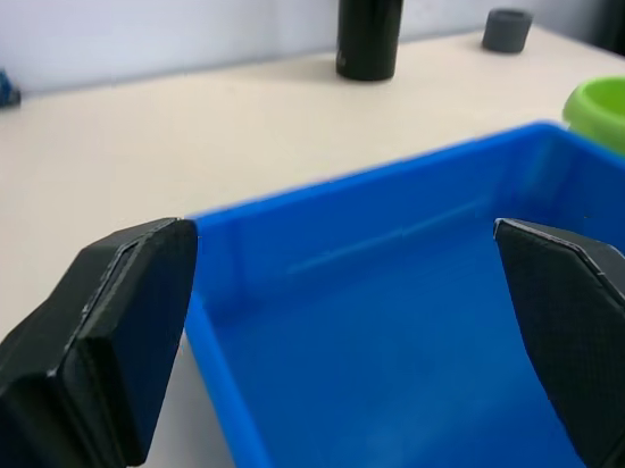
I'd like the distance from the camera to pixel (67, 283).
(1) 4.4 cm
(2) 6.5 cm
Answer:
(2)
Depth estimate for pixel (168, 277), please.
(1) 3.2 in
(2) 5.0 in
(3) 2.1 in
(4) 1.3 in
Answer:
(1)
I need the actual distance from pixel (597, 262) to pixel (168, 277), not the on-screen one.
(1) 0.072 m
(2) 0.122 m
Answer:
(1)
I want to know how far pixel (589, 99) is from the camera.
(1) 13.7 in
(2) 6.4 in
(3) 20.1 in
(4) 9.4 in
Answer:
(1)
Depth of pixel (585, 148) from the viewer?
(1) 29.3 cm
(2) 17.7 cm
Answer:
(1)
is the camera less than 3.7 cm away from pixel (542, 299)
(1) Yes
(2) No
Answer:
(2)
